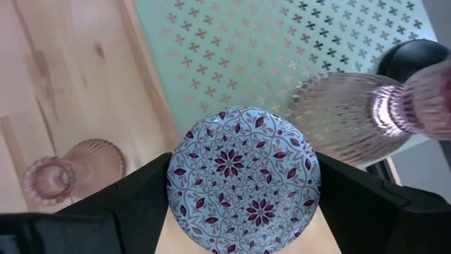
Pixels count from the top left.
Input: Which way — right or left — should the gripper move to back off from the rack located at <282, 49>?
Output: Left.
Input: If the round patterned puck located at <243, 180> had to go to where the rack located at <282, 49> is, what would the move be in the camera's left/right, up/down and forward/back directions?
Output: Right 0.035 m; up 0.076 m; forward 0.079 m.
